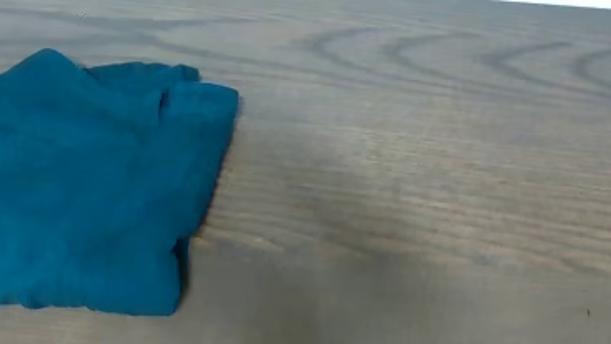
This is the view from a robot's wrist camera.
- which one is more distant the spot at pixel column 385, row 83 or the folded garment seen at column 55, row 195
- the spot at pixel column 385, row 83
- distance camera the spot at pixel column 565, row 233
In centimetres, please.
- 47.3 cm
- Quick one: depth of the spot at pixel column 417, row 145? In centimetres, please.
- 52.6 cm
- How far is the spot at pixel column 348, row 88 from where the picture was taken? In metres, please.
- 0.568 m
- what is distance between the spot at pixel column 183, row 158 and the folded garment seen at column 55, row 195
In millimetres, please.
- 105 mm
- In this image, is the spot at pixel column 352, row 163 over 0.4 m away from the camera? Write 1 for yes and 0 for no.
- 1
